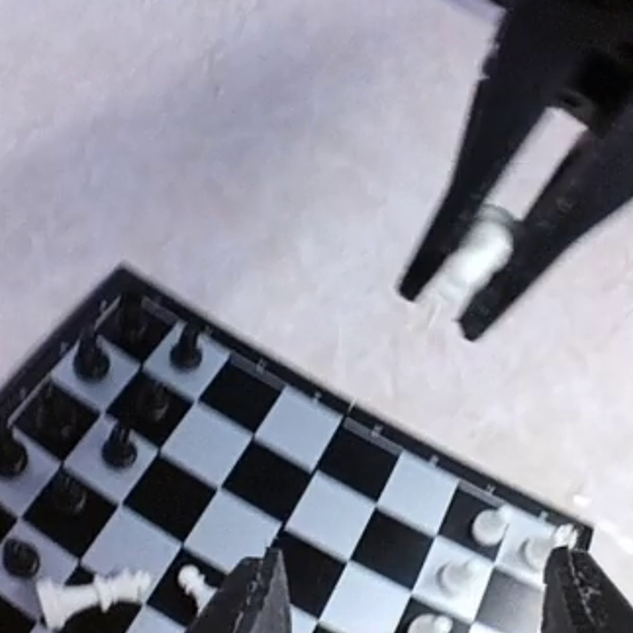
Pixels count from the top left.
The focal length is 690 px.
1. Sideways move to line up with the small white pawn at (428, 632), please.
right by 0.3 in
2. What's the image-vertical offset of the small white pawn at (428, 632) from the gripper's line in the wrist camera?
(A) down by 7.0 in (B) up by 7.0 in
A
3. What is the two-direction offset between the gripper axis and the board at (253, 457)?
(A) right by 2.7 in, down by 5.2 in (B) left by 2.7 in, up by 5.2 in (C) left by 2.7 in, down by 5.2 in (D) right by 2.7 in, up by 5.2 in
C
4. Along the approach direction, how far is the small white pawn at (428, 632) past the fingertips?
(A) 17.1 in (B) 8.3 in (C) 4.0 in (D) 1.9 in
C
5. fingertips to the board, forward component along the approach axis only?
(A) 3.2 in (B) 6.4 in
B
